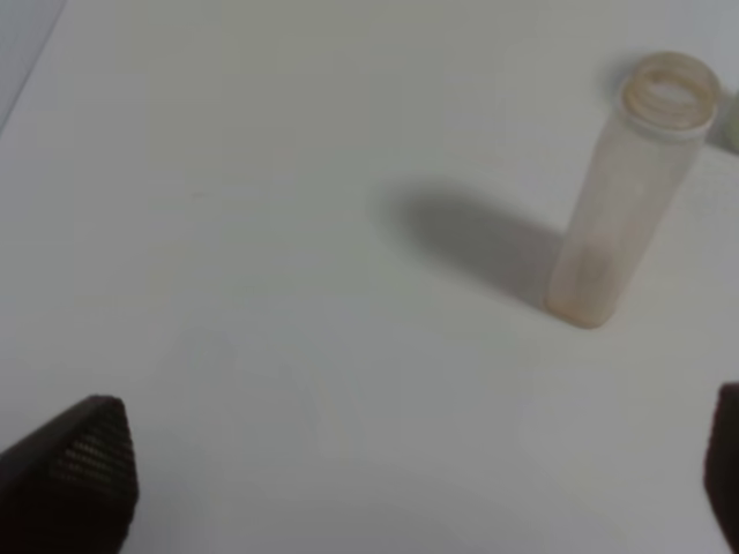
**Question:** So how far away from us is the surface at (152,347) in this picture? Give it in centimeters. Leave out the unit.
**Answer:** 36.9

**Question:** The surface at (647,485): less than 72cm from camera? (yes/no)
**Answer:** yes

**Question:** How much distance lies between the surface at (647,485) and the surface at (234,428), point to point? Give it in centimeters. Leave out the unit.
**Answer:** 19.3

**Question:** What's the distance from my viewpoint to the surface at (483,117)? Give it in centimeters. Leave out the unit.
**Answer:** 48.2

**Question:** Measure the straight-line distance from the surface at (152,347) to the surface at (487,115). Give it in centimeters. Leave out the unit.
**Answer:** 26.9

**Question:** Is the surface at (234,428) further back in the scene than the surface at (351,129)? (yes/no)
**Answer:** no

**Question:** Tell me the distance from the viewpoint to the surface at (661,336). Give it in centimeters. Leave out the unit.
**Answer:** 37.1

**Question:** Say how far the surface at (483,117) is from the surface at (351,129). Give it in centimeters. Leave out the unit.
**Answer:** 9.1

